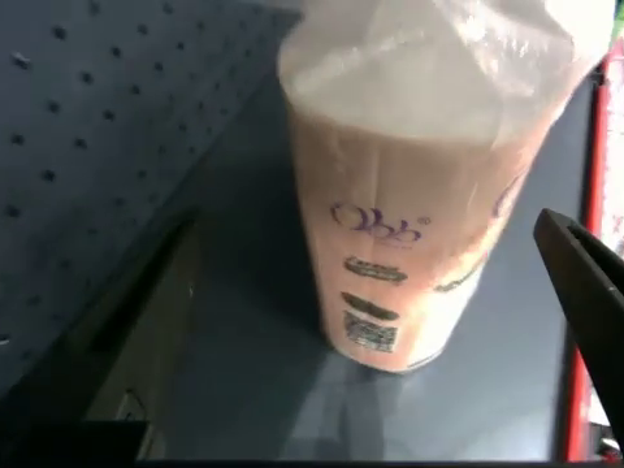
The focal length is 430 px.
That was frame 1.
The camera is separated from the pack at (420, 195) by 0.110 metres.
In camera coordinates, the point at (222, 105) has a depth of 0.365 metres.
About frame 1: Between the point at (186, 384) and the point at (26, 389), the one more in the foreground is the point at (26, 389).
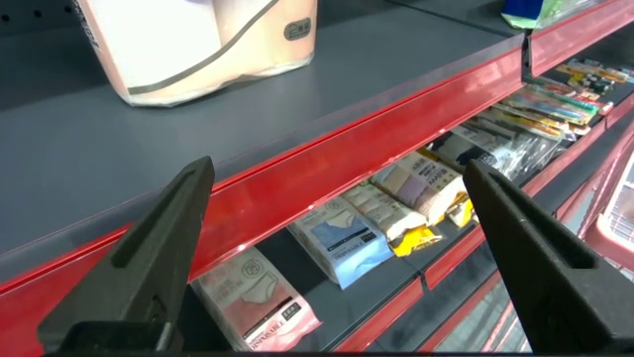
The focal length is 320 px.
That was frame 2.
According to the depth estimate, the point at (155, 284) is 0.079 metres from the camera.
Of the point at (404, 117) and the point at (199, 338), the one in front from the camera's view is the point at (404, 117).
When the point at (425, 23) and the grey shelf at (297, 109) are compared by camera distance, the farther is the point at (425, 23).
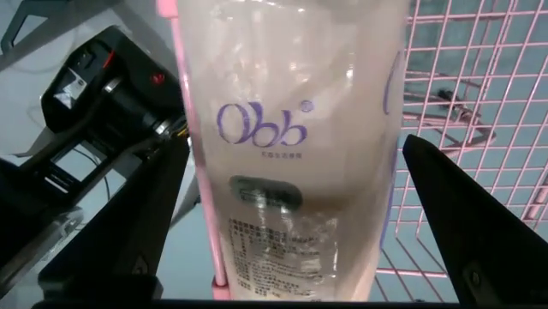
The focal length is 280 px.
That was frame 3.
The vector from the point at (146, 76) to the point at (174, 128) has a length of 0.125 metres.
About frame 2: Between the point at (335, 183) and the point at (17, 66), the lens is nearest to the point at (335, 183).
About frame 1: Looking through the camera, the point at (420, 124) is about 0.097 metres away.
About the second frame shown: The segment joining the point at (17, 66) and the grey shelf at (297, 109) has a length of 0.247 metres.
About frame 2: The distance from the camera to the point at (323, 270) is 0.587 metres.
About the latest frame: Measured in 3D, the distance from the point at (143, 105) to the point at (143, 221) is 0.637 metres.
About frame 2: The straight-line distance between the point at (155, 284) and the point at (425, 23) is 0.368 metres.
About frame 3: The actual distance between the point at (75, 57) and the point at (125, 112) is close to 0.148 metres.
